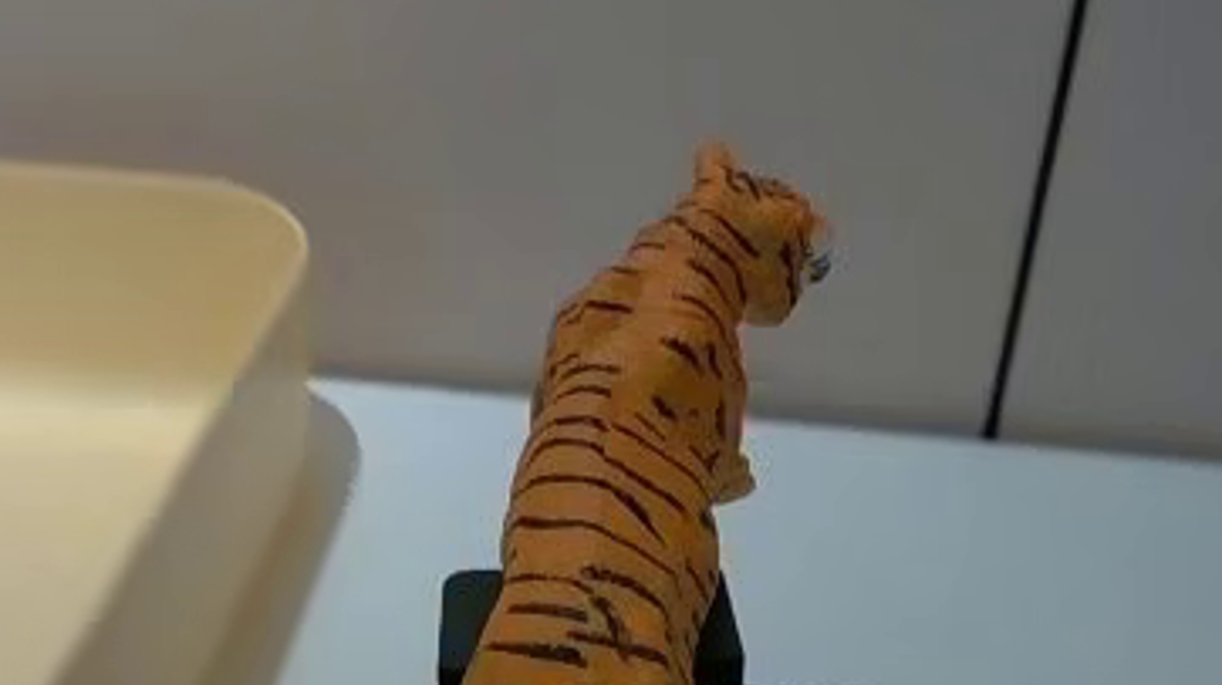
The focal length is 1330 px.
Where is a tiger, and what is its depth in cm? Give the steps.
Position in the image: (636, 501)
Opposite edges: (509, 487), (716, 535)
Apparent size = sqrt((716 - 509)**2 + (535 - 487)**2) = 212 px
True size ~ 2.5 cm
Distance from the camera = focal length * true size / apparent size = 1330 * 2.5 / 212 = 15.7 cm
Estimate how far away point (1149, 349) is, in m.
0.410
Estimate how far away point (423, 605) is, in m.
0.361
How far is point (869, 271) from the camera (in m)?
0.410
